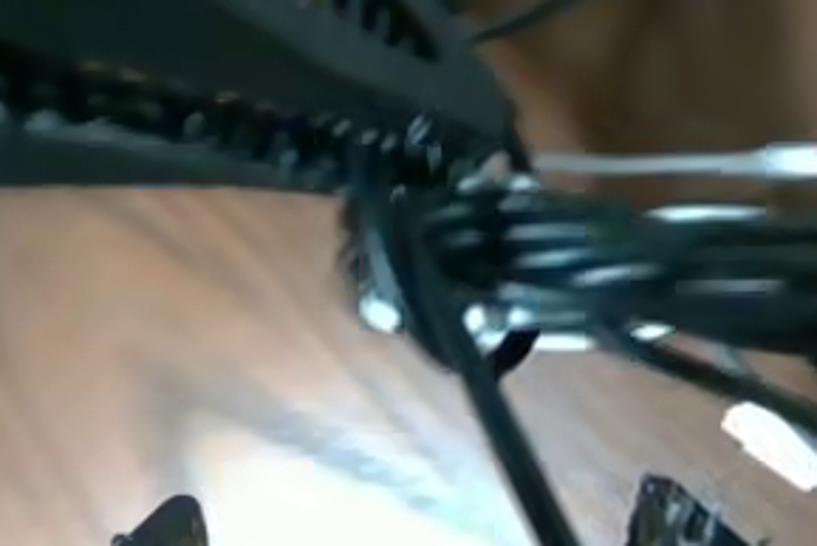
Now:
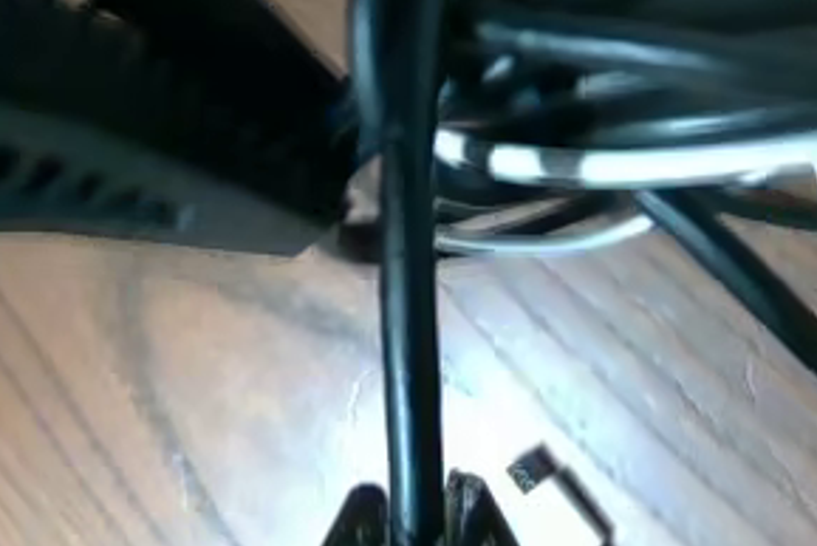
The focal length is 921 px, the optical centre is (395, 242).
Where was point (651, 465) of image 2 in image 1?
out of view
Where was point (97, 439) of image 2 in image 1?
out of view
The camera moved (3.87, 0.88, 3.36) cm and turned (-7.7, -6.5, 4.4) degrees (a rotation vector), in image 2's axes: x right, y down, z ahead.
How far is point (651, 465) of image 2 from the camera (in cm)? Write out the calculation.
Match in image 1: out of view, so can't triangulate
Estimated depth: about 18.0 cm
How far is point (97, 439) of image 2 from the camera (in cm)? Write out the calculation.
Match in image 1: out of view, so can't triangulate
Estimated depth: about 24.8 cm
